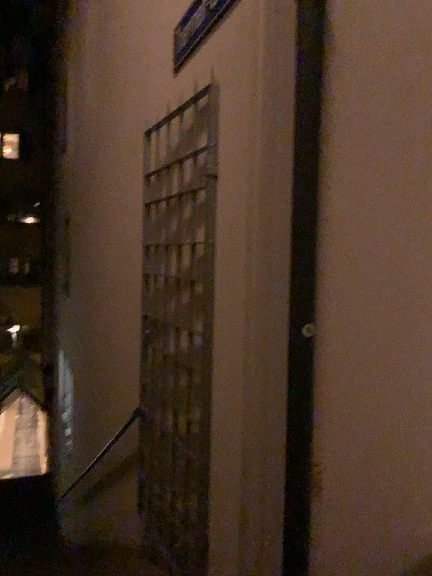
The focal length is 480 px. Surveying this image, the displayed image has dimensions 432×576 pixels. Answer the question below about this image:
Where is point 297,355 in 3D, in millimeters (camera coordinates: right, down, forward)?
(286, 258, 1673)

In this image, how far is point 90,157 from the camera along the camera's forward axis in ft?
14.5

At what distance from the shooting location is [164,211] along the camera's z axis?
2.38m

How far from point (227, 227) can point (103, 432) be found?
2893 millimetres

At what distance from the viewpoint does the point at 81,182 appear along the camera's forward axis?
184 inches

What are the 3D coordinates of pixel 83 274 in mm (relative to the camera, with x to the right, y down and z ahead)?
(-1207, -66, 4387)

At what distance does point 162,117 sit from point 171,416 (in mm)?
1455

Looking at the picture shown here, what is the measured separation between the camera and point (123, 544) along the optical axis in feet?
10.1

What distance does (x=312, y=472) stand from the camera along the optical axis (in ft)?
5.84

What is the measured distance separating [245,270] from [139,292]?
4.95ft

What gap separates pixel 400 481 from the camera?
2.18 metres

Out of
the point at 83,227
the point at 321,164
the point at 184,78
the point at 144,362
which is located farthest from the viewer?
the point at 83,227

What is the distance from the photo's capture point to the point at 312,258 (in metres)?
1.67

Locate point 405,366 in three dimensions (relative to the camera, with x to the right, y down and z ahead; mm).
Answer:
(855, 383, 2156)

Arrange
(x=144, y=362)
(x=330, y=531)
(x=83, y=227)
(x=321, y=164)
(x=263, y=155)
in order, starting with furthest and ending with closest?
(x=83, y=227) → (x=144, y=362) → (x=330, y=531) → (x=321, y=164) → (x=263, y=155)

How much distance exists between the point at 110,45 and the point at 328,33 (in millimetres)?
2794

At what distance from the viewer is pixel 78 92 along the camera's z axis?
4.99 m

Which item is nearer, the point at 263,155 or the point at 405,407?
the point at 263,155

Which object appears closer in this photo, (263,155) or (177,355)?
(263,155)

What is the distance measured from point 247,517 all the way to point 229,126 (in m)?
1.29

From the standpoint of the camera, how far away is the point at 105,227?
3.95m

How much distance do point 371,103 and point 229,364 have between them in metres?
1.18

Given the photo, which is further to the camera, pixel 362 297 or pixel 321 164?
pixel 362 297
